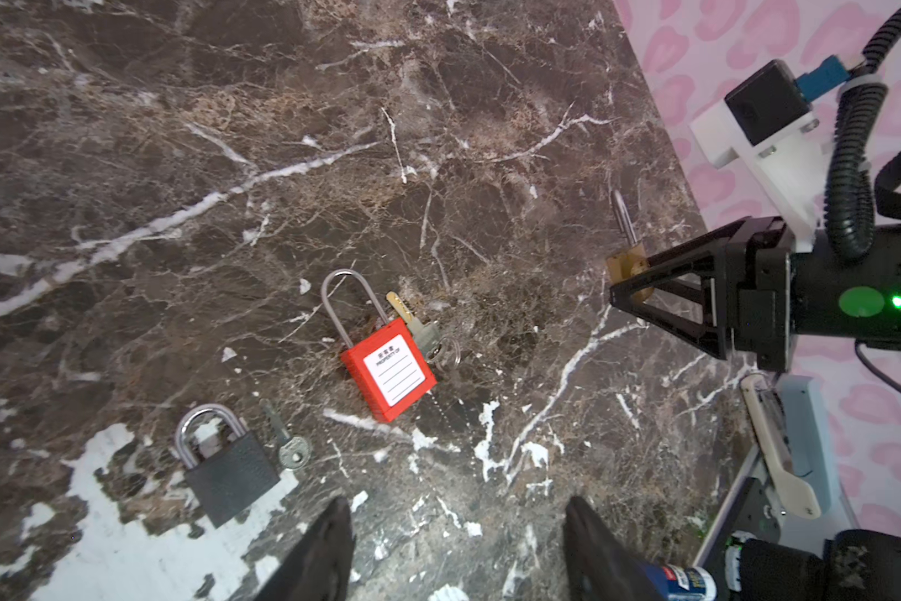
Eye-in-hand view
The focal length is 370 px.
From the dark padlock at (233, 480), is the gripper toward the right or left edge of the image?
=> right
Given that the red padlock at (386, 370) won't move, must the dark padlock at (233, 480) go left or right to reach it?
=> right
The red padlock at (386, 370) is the goal: which vertical direction on screen gets the dark padlock at (233, 480) there?
=> up
Picture the gripper moving 20 centimeters forward the way it points: would its fingertips end up short of the red padlock at (386, 370)?
=> no
